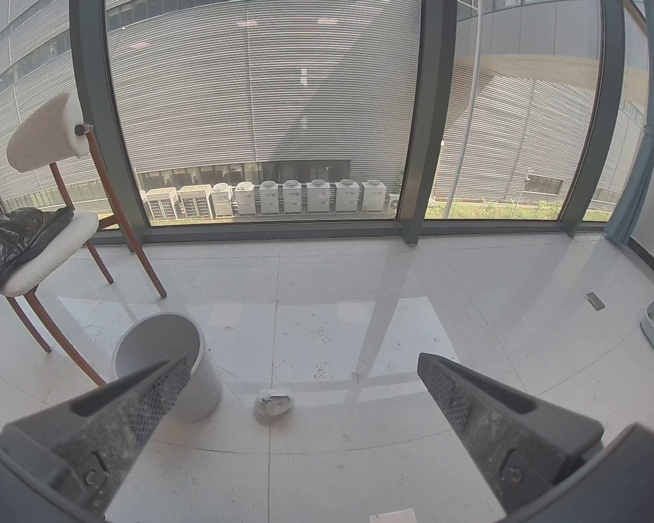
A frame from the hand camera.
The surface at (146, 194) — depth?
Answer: 1000 mm
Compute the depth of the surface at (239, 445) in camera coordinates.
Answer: 502 mm
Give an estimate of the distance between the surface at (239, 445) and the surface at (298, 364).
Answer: 281 mm
